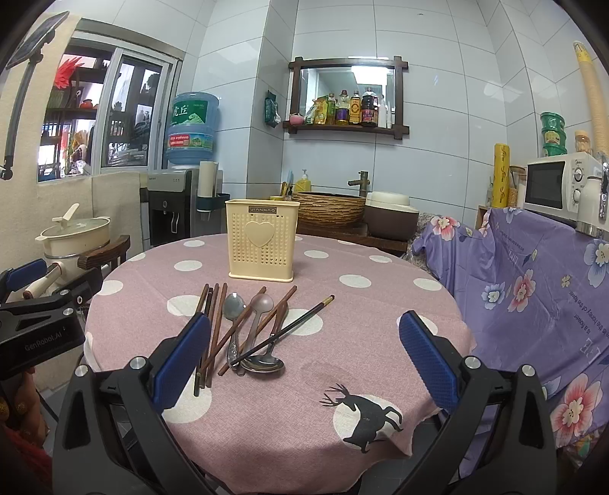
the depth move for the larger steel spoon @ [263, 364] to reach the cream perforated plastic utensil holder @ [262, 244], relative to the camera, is farther
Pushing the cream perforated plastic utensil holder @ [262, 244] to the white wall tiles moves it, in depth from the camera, farther
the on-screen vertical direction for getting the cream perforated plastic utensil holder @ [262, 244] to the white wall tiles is up
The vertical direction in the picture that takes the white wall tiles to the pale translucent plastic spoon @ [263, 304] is down.
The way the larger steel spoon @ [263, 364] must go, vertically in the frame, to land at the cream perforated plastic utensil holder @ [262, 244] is up.
